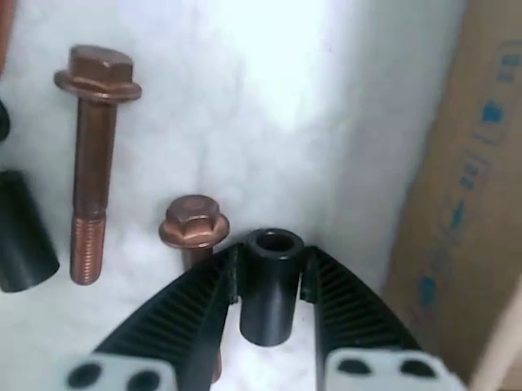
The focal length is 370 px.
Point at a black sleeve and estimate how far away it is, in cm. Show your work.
Pixel: (274, 288)
Endpoints: (239, 282), (297, 292)
Span in pixels = √((297 − 239)² + (292 − 282)²) = 59 px
Real span ≈ 1.8 cm
Depth = focal length × real span ÷ span in pixels = 370 × 1.8 ÷ 59 = 11.3 cm
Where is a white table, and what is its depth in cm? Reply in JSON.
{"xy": [269, 98], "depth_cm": 9.4}
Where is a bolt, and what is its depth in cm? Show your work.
Pixel: (194, 224)
Endpoints: (169, 245), (219, 207)
Span in pixels = √((219 − 169)² + (245 − 207)²) = 63 px
Real span ≈ 1.7 cm
Depth = focal length × real span ÷ span in pixels = 370 × 1.7 ÷ 63 = 10.0 cm
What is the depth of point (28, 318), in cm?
12.7
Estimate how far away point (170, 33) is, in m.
0.087
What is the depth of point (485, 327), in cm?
6.6
